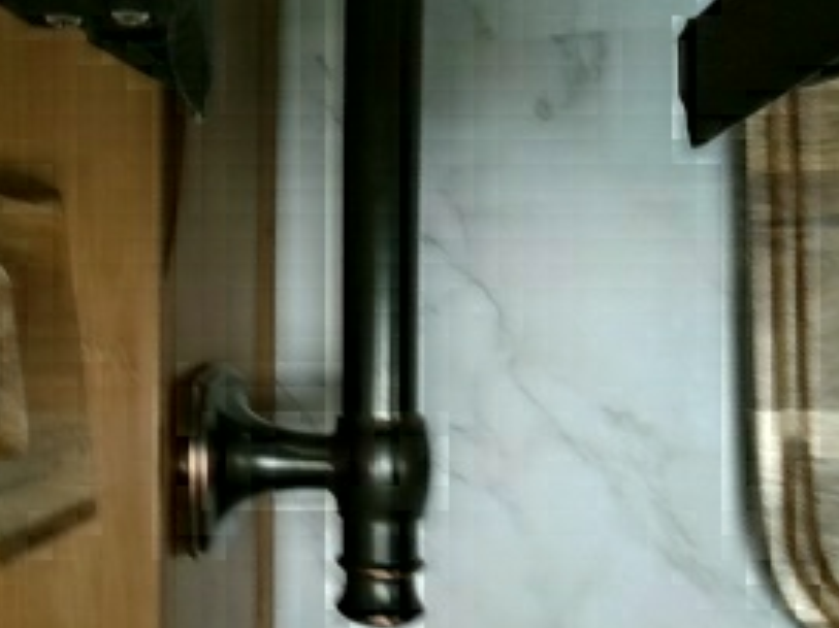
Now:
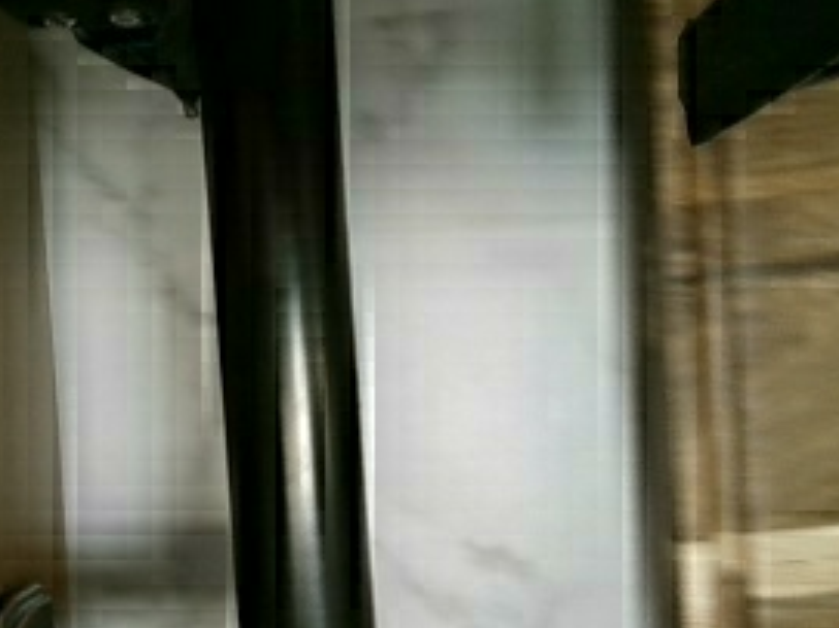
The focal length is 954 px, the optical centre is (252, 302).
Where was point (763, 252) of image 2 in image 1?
[826, 208]
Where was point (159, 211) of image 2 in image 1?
hidden
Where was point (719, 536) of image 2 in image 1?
[786, 411]
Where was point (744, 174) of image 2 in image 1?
[812, 152]
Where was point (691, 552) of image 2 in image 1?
[762, 418]
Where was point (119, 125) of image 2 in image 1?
hidden
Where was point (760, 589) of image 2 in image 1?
[813, 450]
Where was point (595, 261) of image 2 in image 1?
[707, 214]
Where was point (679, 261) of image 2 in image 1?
[761, 210]
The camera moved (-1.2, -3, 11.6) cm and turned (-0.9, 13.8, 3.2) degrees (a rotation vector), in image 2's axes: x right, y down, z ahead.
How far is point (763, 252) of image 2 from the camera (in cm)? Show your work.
Same point in image 1: (826, 208)
Lens distortion: small
Without the rotation = (826, 208) rotated by (0.9, -13.8, -3.2) degrees = (543, 181)
Shift in x = 543 - 763 = -220 px
Pixels from centre = 543 - 252 = 291 px
Depth = (focal length · move right - pixels from centre · move ahead) / shift = (954 · (-1.2) - 291 · 11.6) / (-220) = (-1144.8 - 3375.6) / (-220) = -4520.4 / (-220) = 20.5 cm
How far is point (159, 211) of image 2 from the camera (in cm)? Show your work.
Same point in image 1: hidden, so can't triangulate
Estimated depth ≈ 22.4 cm
